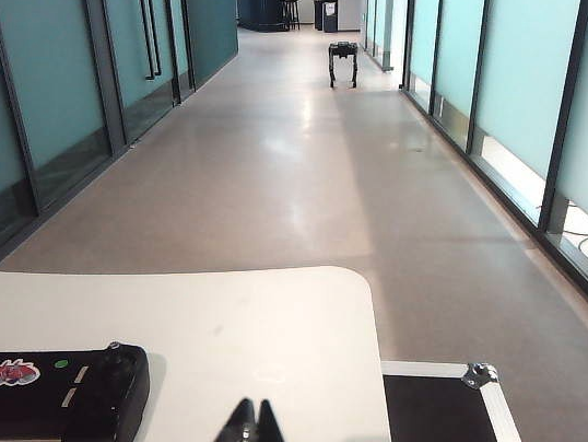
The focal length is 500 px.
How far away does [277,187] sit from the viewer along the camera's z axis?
9.125 ft

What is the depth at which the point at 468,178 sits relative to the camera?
2841 millimetres

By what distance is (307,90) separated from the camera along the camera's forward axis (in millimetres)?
5179

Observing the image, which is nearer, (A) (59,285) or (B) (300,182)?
(A) (59,285)

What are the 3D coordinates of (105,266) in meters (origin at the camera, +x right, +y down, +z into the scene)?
(-0.763, 0.183, 2.033)

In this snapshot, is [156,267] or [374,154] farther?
[374,154]

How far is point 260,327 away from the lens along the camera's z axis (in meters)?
0.505

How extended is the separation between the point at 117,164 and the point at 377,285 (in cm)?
206.7

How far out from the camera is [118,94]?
10.880 feet

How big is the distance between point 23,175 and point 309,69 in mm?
4340

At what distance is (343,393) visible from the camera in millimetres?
422

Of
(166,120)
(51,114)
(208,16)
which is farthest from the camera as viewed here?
(208,16)

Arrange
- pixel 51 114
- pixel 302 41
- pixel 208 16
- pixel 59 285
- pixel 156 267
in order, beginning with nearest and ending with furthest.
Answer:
pixel 59 285 → pixel 156 267 → pixel 51 114 → pixel 208 16 → pixel 302 41

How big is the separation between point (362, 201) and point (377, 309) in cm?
95.2

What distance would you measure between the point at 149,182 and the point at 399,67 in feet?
11.244

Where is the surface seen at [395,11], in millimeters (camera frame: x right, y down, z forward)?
(1088, -2253, 5319)

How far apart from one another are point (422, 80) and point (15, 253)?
10.942ft

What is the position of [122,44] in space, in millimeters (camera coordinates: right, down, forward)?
(-1166, -1205, 3403)

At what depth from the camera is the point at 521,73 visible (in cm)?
231.2

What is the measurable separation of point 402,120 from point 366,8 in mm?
3347

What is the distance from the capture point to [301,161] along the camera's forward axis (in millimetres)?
3190

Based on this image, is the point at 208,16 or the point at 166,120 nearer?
the point at 166,120

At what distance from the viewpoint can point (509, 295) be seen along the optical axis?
1.765 metres
